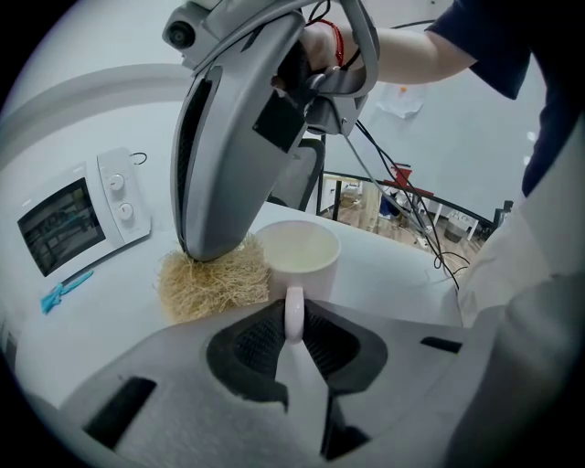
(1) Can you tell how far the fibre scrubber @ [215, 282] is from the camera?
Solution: 0.078 meters
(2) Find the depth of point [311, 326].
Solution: 0.070 meters
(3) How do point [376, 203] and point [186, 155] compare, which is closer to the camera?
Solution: point [186, 155]
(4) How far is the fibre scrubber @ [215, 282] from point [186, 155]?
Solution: 0.089 meters
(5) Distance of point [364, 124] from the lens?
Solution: 0.574 meters
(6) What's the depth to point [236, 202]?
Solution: 0.063 meters
